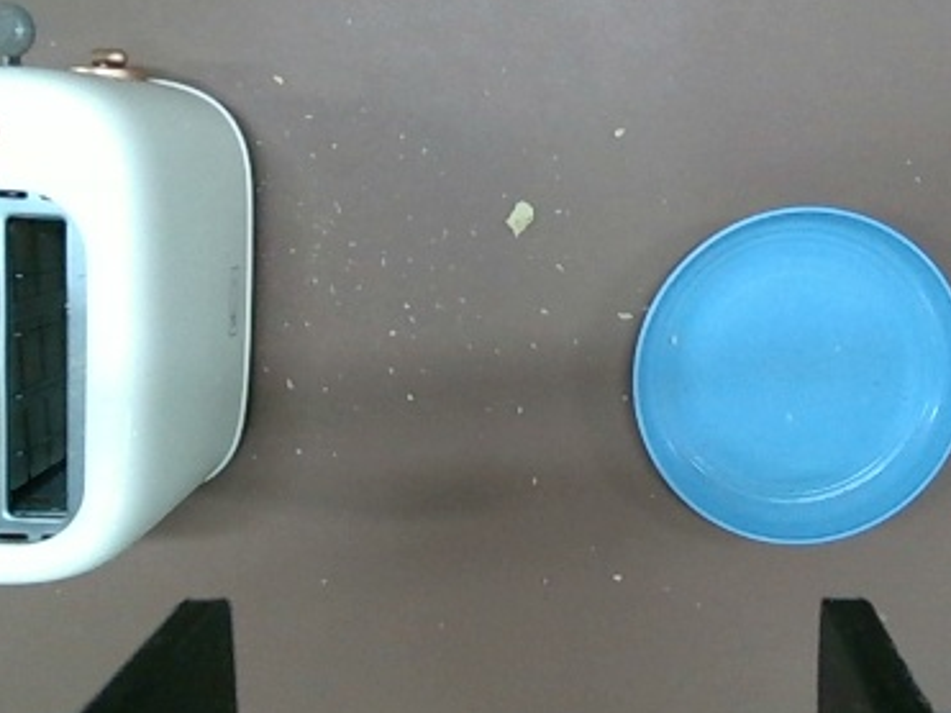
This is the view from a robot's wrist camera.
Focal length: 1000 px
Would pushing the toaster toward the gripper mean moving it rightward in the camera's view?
yes
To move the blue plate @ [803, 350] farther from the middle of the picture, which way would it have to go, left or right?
right
